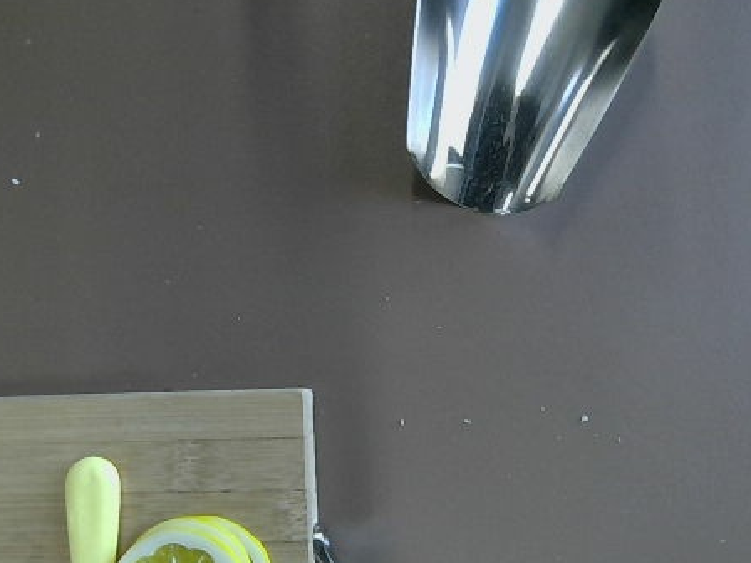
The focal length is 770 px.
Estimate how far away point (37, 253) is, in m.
0.352
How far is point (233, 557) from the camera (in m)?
0.320
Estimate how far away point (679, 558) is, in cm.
34.3
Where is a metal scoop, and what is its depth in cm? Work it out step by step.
Location: (527, 34)
Endpoints: (411, 81), (621, 81)
Apparent span = 621 − 411 = 210 px
True span ≈ 8.5 cm
Distance from the camera = focal length × true span ÷ apparent span = 770 × 8.5 ÷ 210 = 31.2 cm
